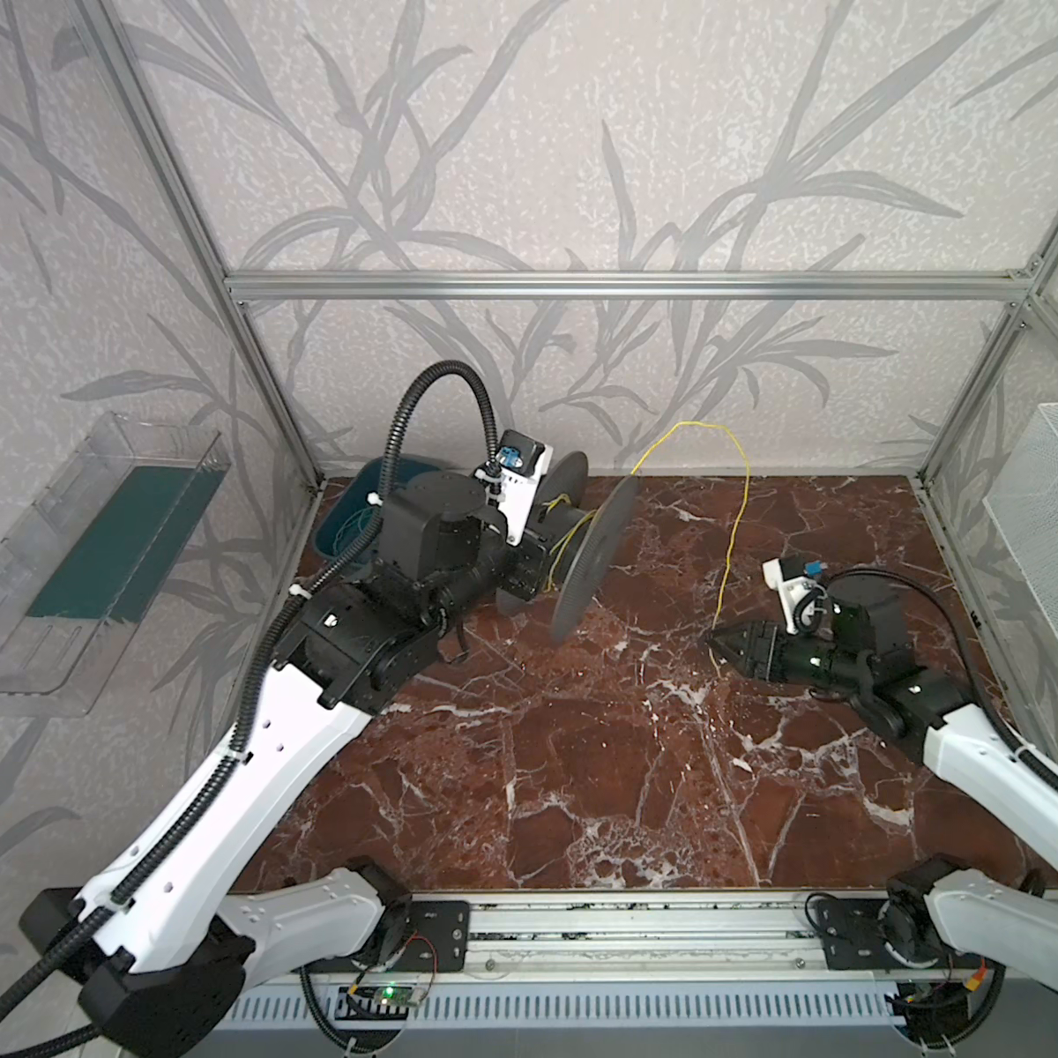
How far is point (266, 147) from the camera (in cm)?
83.9
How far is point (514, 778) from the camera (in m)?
0.88
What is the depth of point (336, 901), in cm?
59.3
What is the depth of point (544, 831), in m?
0.83
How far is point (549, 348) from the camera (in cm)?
107.4
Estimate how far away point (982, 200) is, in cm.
89.6
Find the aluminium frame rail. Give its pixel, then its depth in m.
(243, 289), 0.959 m
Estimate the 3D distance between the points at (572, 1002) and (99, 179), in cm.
107.6
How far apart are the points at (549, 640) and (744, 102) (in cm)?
77.8
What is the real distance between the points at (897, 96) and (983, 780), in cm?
79.2
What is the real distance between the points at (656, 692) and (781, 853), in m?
0.26
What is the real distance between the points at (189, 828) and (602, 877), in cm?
54.5
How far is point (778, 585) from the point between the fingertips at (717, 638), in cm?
10.8
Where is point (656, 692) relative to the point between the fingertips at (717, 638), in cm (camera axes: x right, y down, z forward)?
-6.0, 10.6, 15.8
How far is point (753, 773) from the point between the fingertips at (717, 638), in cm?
22.1
